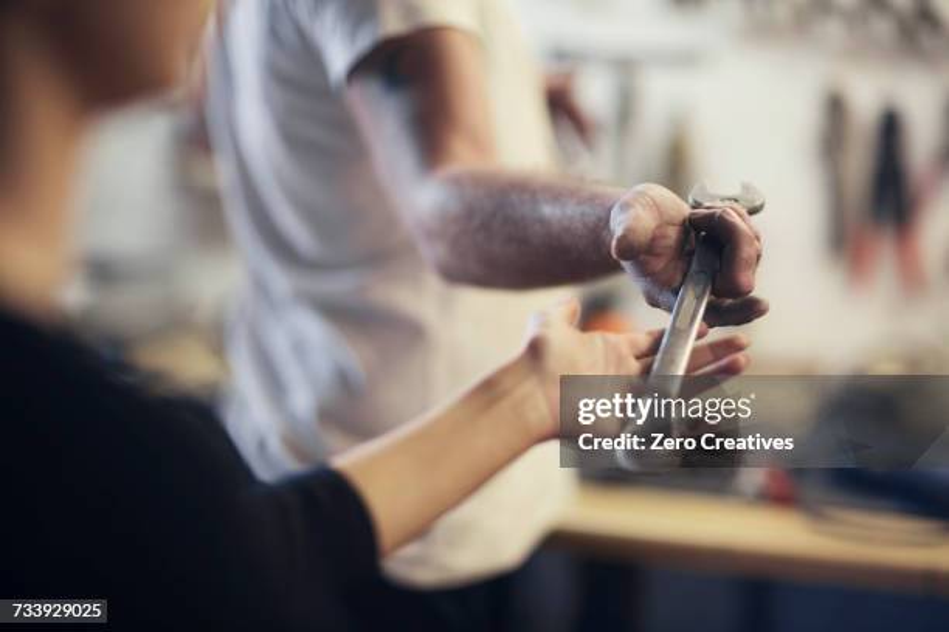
Please tell me the depth of the metal wrench as seen from the camera. Tell me briefly.

1.124 m from the camera.

